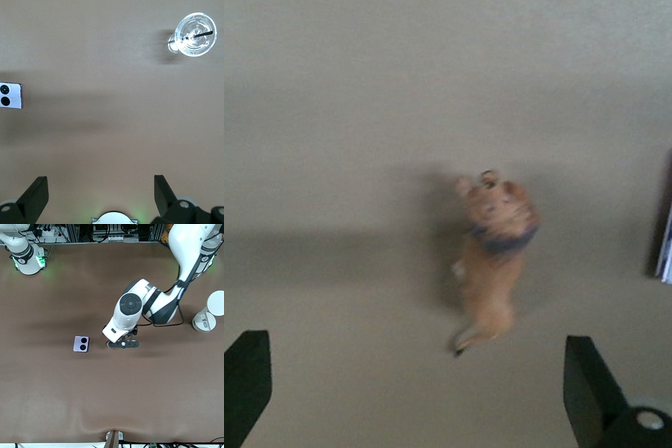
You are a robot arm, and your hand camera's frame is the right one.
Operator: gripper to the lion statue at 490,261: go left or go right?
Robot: The answer is right.
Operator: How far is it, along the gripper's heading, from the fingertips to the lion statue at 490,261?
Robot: 0.08 meters in the pointing direction.
